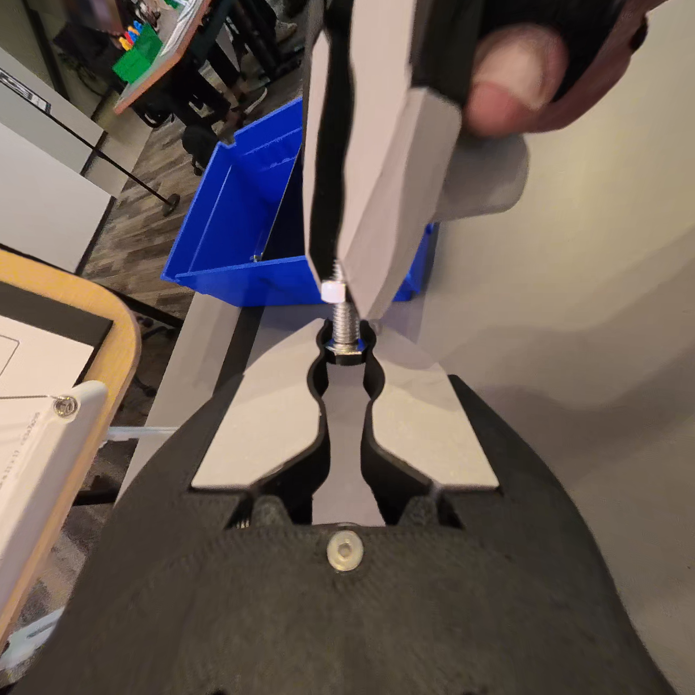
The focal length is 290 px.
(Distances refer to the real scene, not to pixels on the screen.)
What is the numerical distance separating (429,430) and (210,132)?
2708 mm

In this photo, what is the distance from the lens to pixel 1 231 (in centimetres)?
295.9

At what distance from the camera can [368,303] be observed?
0.09 m

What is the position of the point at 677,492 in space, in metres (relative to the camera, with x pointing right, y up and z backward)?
(0.181, -0.080, -0.160)

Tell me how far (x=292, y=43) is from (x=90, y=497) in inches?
148.17

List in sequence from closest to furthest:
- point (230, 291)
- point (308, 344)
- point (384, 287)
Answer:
point (384, 287) → point (308, 344) → point (230, 291)

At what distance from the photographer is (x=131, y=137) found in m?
4.28

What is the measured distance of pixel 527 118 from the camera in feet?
0.23

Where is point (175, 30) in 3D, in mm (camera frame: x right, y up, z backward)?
(-966, 1783, -1641)

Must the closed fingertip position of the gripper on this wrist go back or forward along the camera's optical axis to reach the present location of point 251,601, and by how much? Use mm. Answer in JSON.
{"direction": "back", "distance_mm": 99}

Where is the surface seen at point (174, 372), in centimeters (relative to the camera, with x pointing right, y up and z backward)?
(-26.8, -3.9, -45.1)

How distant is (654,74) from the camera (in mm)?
240

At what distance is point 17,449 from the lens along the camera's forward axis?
0.17 m

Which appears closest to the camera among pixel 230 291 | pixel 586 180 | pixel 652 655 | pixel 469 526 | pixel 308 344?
pixel 469 526

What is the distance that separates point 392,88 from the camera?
6.2 cm

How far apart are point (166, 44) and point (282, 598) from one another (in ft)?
8.48

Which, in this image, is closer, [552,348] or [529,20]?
[529,20]

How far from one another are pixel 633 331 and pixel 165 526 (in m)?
0.27

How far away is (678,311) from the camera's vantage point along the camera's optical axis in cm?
18.5

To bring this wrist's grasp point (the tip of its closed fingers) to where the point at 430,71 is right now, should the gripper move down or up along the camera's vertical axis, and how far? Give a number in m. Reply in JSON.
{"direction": "up", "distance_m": 0.044}

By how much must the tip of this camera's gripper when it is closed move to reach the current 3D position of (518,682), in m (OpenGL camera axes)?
(0.022, -0.053, 0.106)

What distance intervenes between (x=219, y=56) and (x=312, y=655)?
3.40m

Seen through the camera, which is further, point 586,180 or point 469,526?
point 586,180

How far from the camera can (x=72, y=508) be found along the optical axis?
1.84 m

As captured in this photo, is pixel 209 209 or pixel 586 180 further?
pixel 209 209

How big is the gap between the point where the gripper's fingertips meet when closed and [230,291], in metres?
0.26

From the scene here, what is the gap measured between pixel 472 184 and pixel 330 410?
238 millimetres
